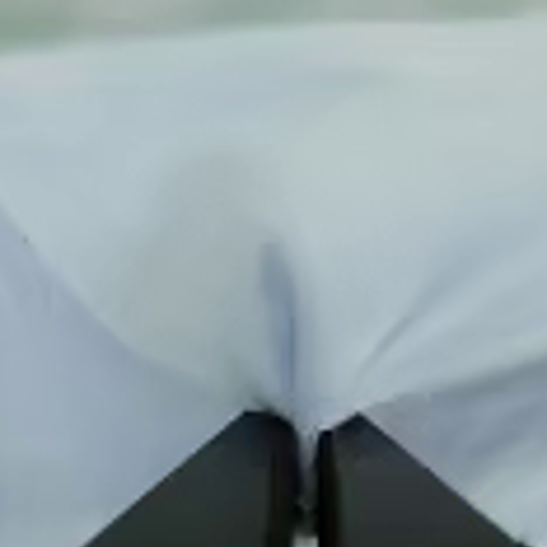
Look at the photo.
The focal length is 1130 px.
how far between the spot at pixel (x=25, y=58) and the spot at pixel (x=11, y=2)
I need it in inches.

0.5in.

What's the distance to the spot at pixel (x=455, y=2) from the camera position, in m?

0.348m.

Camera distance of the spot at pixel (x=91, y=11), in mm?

289mm.

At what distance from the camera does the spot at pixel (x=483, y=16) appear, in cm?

35.6cm.

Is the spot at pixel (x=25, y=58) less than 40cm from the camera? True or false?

True.

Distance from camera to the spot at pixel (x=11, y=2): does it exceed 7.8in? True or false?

True.

